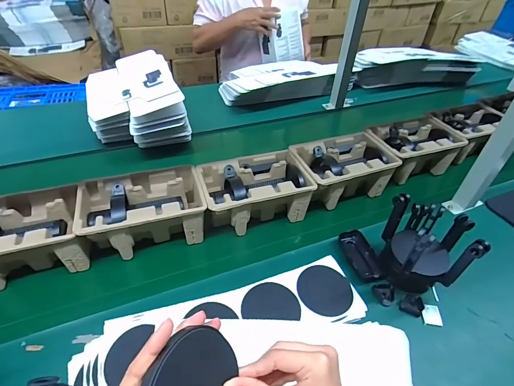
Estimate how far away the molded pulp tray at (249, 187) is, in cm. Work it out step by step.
Endpoints: (207, 208), (315, 182)
Actual span ≈ 24.1 cm
Span in the image = √((315 - 207)² + (208 - 182)²) = 111 px
Focal length ≈ 310 px
Distance = focal length · actual span / span in the image = 310 · 24.1 / 111 = 67.3 cm
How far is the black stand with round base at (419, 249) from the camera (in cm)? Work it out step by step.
Endpoints: (383, 249), (490, 249)
Actual span ≈ 18.9 cm
Span in the image = 490 - 383 = 107 px
Distance = focal length · actual span / span in the image = 310 · 18.9 / 107 = 54.8 cm
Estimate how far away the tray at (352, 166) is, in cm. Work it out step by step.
Endpoints: (289, 147), (401, 163)
Actual span ≈ 27.1 cm
Span in the image = √((401 - 289)² + (163 - 147)²) = 113 px
Distance = focal length · actual span / span in the image = 310 · 27.1 / 113 = 74.3 cm
